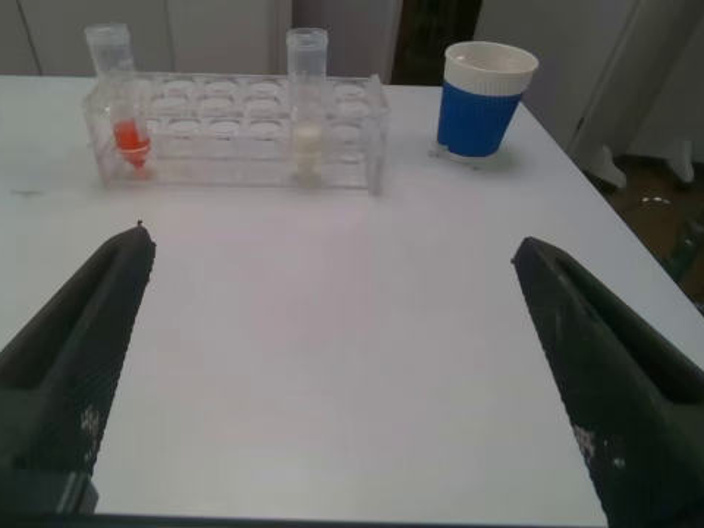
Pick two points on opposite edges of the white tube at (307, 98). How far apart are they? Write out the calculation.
True size ~ 11.9 cm
Opposite edges: (307, 28), (307, 182)
Apparent size = 182 - 28 = 154 px
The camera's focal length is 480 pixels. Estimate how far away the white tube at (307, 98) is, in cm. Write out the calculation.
Distance from the camera = focal length * true size / apparent size = 480 * 11.9 / 154 = 37.1 cm
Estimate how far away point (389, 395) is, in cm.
26.4
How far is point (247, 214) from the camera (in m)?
0.384
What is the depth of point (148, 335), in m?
0.293
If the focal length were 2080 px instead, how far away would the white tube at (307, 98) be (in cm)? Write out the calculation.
Distance from the camera = focal length * true size / apparent size = 2080 * 11.9 / 154 = 160.7 cm
